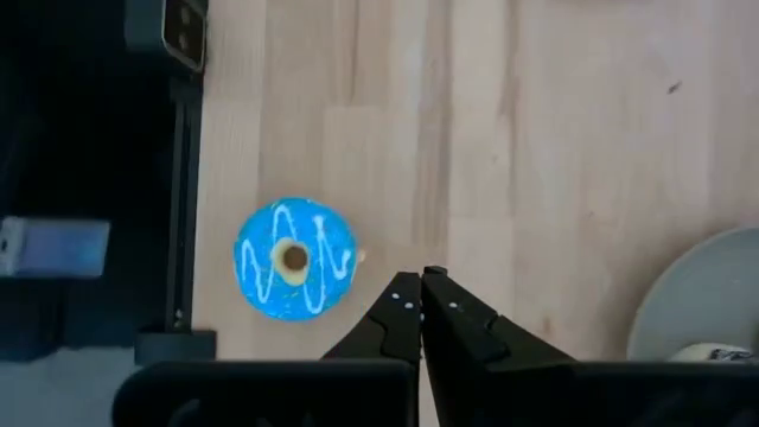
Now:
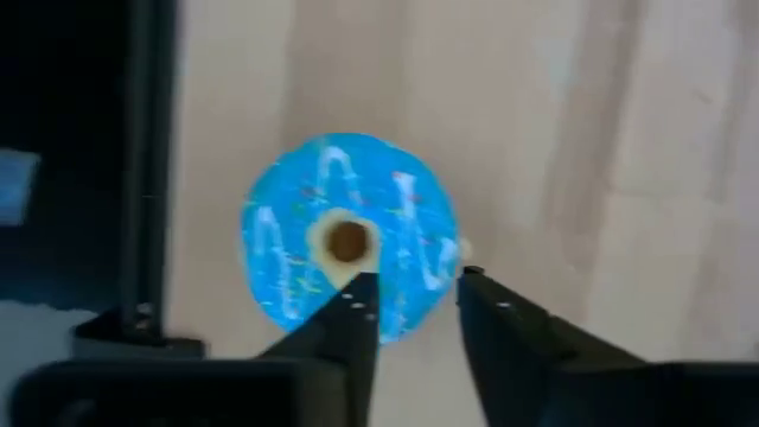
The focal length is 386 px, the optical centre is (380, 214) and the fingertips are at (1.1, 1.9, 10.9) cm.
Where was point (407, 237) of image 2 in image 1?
[322, 249]
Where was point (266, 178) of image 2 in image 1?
[246, 225]
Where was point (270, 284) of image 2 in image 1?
[251, 283]
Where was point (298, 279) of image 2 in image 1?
[266, 279]
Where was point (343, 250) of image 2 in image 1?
[291, 262]
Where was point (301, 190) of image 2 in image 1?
[265, 230]
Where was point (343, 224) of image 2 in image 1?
[290, 247]
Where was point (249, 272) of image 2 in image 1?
[238, 278]
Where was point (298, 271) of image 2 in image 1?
[265, 275]
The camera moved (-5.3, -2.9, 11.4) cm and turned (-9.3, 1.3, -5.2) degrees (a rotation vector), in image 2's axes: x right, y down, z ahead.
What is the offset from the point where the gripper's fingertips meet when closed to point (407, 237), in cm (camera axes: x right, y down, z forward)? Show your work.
In image 1: (322, 249)
Lens distortion: small
With the camera's turn undone = (322, 249) rotated by (9.3, -1.3, 5.2) degrees = (313, 180)
Disparity in x = 313 - 407 = -94 px
Pixels from centre = 313 - 380 = -67 px
Depth = (focal length · move right - pixels from centre · move ahead) / disparity = (386 · (-5.3) - (-67) · 11.4) / (-94) = (-2045.8 - (-763.8)) / (-94) = -1282 / (-94) = 13.6 cm
Right of the camera = (x - centre x) · depth / focal length = (407 - 380) · 13.6 / 386 = 1.0 cm
Down from the camera = (y - centre y) · depth / focal length = (237 - 214) · 13.6 / 386 = 0.8 cm
From the fingertips = (right, down, depth) - fingertips = (1.0, 0.8, 13.6) - (1.1, 1.9, 10.9) = (-0.1, -1.1, 2.7) cm
Between the fingers? no
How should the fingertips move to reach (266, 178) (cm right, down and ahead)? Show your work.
In image 1: (246, 225)
Lens distortion: small
With the camera's turn undone = (246, 225) rotated by (9.3, -1.3, 5.2) degrees = (237, 149)
Disparity in x = 237 - 266 = -29 px
Pixels from centre = 237 - 380 = -143 px
Depth = (focal length · move right - pixels from centre · move ahead) / disparity = (386 · (-5.3) - (-143) · 11.4) / (-29) = (-2045.8 - (-1630.2)) / (-29) = -415.6 / (-29) = 14.3 cm
Right of the camera = (x - centre x) · depth / focal length = (266 - 380) · 14.3 / 386 = -4.2 cm
Down from the camera = (y - centre y) · depth / focal length = (178 - 214) · 14.3 / 386 = -1.3 cm
From the fingertips = (right, down, depth) - fingertips = (-4.2, -1.3, 14.3) - (1.1, 1.9, 10.9) = (-5.3, -3.2, 3.4) cm
Between the fingers? no
